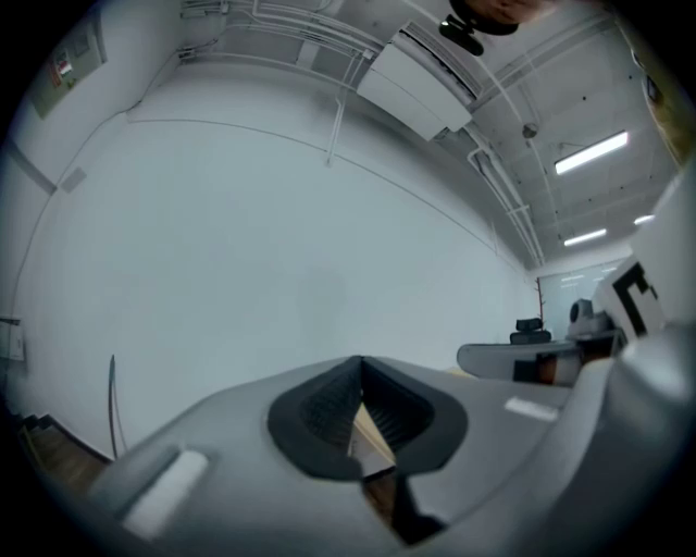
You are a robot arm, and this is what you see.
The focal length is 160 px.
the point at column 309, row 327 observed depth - 27 inches
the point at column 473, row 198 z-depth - 81 inches
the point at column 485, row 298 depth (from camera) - 61 inches
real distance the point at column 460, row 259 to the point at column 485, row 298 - 25 inches
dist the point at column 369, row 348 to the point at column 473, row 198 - 106 inches
